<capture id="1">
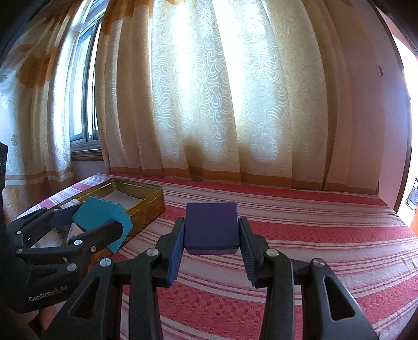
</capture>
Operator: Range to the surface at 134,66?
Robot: 0.388 m
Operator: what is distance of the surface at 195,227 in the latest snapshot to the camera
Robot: 0.110 m
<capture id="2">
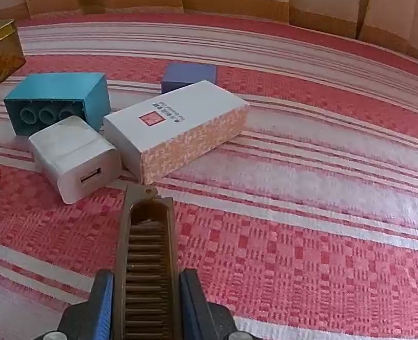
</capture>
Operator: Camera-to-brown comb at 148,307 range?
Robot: 0.101 m
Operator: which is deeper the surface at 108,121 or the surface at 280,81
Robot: the surface at 280,81
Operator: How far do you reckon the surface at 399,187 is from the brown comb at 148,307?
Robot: 0.176 m
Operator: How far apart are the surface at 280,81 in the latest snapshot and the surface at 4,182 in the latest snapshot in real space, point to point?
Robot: 0.231 m
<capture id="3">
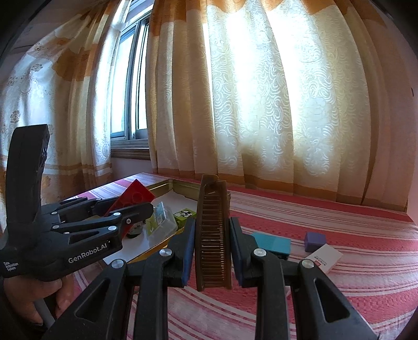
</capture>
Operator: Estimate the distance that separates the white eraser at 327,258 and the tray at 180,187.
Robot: 0.381 m
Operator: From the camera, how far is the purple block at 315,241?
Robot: 0.218 m
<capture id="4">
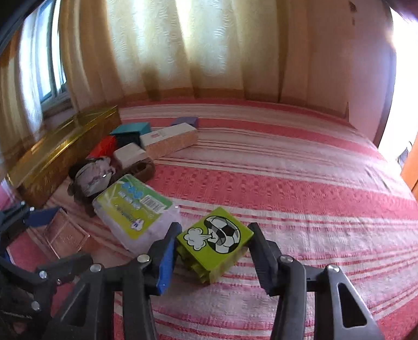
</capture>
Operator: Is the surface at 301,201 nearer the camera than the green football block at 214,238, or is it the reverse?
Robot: the green football block at 214,238
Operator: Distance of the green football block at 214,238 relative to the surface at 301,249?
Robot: 0.077 m
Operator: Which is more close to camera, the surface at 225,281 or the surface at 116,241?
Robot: the surface at 225,281
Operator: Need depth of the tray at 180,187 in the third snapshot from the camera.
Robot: 0.438 m
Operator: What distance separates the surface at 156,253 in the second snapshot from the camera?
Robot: 0.121 m
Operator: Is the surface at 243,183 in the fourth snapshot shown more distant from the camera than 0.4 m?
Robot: nope
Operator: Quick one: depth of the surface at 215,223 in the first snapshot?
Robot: 0.111 m
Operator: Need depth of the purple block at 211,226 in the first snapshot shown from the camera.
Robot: 0.110 m
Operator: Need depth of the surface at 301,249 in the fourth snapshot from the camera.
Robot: 0.109 m
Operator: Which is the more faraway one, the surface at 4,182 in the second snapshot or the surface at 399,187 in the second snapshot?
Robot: the surface at 399,187 in the second snapshot
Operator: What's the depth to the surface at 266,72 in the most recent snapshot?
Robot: 0.397 m
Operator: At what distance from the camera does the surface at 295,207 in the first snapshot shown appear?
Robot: 0.332 m
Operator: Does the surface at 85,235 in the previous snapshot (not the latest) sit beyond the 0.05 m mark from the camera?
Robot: yep
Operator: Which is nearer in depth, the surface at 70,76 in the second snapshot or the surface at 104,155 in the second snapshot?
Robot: the surface at 104,155 in the second snapshot
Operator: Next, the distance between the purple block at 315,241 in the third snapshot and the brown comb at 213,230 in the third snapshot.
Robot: 0.219 m
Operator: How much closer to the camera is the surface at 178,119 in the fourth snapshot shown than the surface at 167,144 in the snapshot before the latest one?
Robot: 0.311 m
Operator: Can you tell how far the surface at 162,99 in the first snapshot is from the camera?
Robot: 0.408 m
